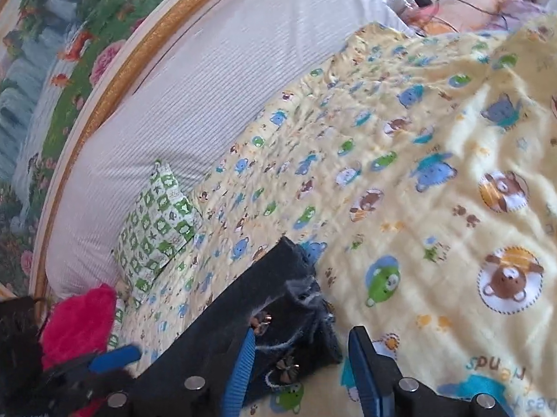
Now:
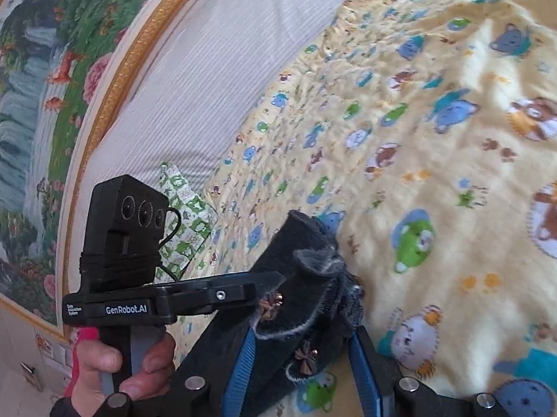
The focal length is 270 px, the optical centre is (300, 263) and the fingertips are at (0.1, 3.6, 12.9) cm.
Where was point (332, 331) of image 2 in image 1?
[306, 347]
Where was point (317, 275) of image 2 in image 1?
[302, 306]
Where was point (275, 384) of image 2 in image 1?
[252, 388]
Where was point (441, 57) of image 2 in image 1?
[436, 111]
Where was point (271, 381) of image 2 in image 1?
[250, 385]
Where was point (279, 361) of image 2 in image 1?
[261, 369]
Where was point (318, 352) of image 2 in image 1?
[299, 366]
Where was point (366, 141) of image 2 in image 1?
[354, 182]
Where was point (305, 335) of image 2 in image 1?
[285, 351]
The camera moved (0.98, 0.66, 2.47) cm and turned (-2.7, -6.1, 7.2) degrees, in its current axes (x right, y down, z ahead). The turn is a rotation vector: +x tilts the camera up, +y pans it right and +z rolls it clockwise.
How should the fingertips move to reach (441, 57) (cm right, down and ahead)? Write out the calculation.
Match in image 1: (436, 111)
Lens distortion: too large to triangulate
Depth ≈ 14.8 cm
Right of the camera ≈ 11.5 cm
Down from the camera ≈ -16.9 cm
Offset = (right, down, depth) − fingertips = (11.5, -16.9, 14.8) − (0.1, 3.6, 12.9) = (11.4, -20.5, 1.9) cm
Between the fingers? no
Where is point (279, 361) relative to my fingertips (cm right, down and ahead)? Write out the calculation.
Match in image 1: (261, 369)
Lens distortion: too large to triangulate
Depth ≈ 13.1 cm
Right of the camera ≈ -1.1 cm
Down from the camera ≈ 5.0 cm
Offset = (right, down, depth) − fingertips = (-1.1, 5.0, 13.1) − (0.1, 3.6, 12.9) = (-1.2, 1.4, 0.2) cm
Between the fingers? maybe
